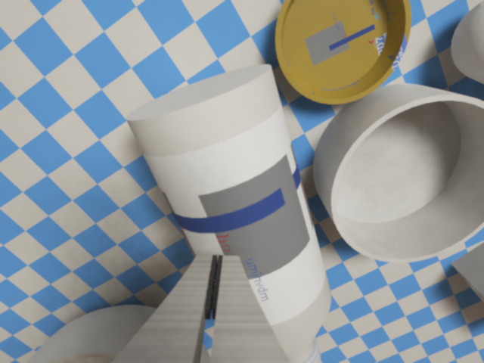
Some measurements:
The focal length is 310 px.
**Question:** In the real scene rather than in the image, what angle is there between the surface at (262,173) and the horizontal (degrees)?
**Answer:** 29

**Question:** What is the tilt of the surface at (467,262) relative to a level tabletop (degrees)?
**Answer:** 90

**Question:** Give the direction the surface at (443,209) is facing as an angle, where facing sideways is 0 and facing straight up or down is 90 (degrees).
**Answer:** 1

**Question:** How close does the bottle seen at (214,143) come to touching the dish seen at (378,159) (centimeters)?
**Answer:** 1.0

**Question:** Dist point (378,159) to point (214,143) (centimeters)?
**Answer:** 11.6

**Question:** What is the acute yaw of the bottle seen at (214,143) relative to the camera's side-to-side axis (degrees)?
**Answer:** 72

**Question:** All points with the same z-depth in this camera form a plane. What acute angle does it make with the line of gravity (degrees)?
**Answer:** 64

